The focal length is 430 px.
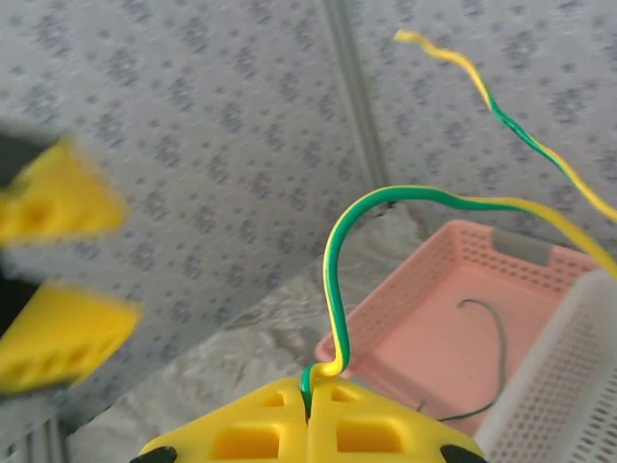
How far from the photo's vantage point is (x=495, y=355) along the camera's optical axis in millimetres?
526

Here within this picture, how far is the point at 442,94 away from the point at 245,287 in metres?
0.478

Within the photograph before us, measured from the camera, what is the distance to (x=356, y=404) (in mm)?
76

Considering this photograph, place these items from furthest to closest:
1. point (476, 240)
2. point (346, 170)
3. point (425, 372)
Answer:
1. point (346, 170)
2. point (476, 240)
3. point (425, 372)

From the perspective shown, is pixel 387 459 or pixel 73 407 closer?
pixel 387 459

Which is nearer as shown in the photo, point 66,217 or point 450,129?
point 66,217

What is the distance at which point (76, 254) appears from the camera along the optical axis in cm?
62.5

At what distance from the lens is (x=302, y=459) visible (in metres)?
0.060

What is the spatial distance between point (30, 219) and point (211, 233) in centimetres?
59.2

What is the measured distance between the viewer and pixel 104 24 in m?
0.555

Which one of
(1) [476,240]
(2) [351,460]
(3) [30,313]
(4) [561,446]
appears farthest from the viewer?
(1) [476,240]

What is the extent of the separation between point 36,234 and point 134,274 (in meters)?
0.565

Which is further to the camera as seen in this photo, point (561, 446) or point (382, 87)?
point (382, 87)

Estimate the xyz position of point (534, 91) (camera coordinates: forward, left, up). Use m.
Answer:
(0.527, -0.278, 0.172)

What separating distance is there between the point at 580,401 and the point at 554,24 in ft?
1.318

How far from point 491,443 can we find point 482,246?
31.5 cm

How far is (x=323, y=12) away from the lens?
71.2 cm

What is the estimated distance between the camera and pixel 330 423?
0.229ft

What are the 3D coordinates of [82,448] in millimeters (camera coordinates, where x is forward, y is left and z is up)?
(613, 332, -319)

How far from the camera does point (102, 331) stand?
19.5cm

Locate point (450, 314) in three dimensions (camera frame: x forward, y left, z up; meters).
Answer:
(0.597, -0.198, -0.116)

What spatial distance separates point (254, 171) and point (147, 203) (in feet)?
0.615

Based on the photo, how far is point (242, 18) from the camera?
64.9 centimetres
